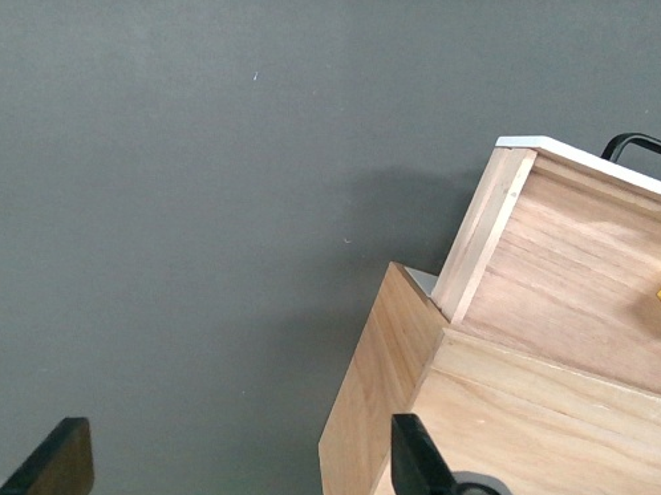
camera depth of the black handle = 16.0 in
planar gripper move to the black handle = 12.1 in right and 5.1 in up
